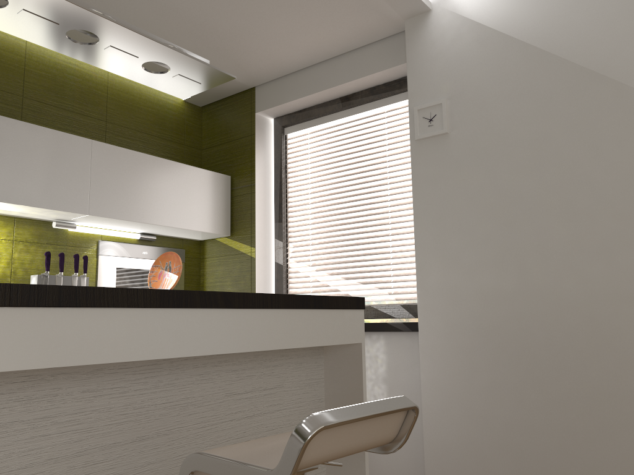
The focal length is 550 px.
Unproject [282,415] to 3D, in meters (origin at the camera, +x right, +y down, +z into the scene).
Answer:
(-0.14, 0.72, 2.21)

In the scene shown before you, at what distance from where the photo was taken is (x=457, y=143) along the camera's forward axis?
2.76 meters

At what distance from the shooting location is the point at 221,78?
84.9 inches

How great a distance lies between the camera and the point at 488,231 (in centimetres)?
261

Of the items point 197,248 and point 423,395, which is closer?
point 423,395

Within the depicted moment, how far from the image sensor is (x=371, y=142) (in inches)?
136

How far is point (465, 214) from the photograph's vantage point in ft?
8.83

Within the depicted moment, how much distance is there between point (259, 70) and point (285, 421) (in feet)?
7.61

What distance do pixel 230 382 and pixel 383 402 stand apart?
0.91 m

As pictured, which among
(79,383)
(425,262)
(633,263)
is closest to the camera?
(79,383)

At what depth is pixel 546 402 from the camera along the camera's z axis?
7.79ft

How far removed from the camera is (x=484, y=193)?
2645 mm

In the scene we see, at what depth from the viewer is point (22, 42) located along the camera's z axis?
3.16 metres

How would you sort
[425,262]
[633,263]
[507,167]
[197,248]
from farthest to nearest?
[197,248]
[425,262]
[507,167]
[633,263]

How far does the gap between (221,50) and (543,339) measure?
2415 mm

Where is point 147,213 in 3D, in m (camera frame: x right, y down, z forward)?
(-1.02, -0.15, 3.32)

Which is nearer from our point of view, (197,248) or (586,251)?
(586,251)

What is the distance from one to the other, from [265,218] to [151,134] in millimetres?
979

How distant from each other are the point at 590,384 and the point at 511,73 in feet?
4.77

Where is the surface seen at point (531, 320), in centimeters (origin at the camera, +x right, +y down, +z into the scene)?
(96, 37, 245)

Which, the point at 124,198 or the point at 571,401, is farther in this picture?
the point at 124,198

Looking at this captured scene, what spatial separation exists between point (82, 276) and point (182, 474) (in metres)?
2.13

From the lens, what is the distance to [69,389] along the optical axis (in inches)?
60.4
